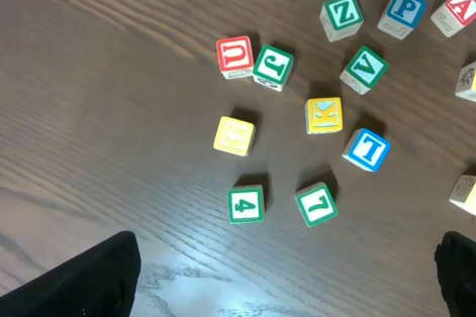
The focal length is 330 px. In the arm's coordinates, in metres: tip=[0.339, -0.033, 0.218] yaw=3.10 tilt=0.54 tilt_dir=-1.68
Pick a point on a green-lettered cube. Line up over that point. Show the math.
Green-lettered cube: at (246, 200)
Going straight down, the gripper lands at: (274, 189)
Offset right in the image ≈ -0.025 m
Offset up in the image ≈ -0.007 m
Image right, in the arm's axes = (cos(yaw), sin(yaw)) = (cos(3.10), sin(3.10)) = (-0.999, 0.042)
Image up, in the arm's axes = (-sin(yaw), cos(yaw)) = (-0.042, -0.999)
Move = offset right × image right + offset up × image up = -0.025 × (-0.999, 0.042) + (-0.007) × (-0.042, -0.999) = (0.025, 0.006) m
New position = tip + move = (0.339, -0.033) + (0.025, 0.006) = (0.364, -0.027) m
Length of the move = √(0.025² + 0.006²) = 0.026 m
Lined up already (within 0.02 m)? 0.026 ≥ 0.02, so no
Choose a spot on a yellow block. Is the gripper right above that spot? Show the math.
Yellow block: at (234, 135)
Going straight down, the gripper lands at: (274, 189)
Offset right in the image ≈ -0.036 m
Offset up in the image ≈ 0.050 m
Image right, in the arm's axes = (cos(yaw), sin(yaw)) = (cos(3.10), sin(3.10)) = (-0.999, 0.042)
Image up, in the arm's axes = (-sin(yaw), cos(yaw)) = (-0.042, -0.999)
Move = offset right × image right + offset up × image up = -0.036 × (-0.999, 0.042) + 0.050 × (-0.042, -0.999) = (0.034, -0.051) m
New position = tip + move = (0.339, -0.033) + (0.034, -0.051) = (0.373, -0.084) m
Length of the move = √(0.034² + (-0.051)²) = 0.061 m
Lined up (within 0.02 m)? 0.061 ≥ 0.02, so no
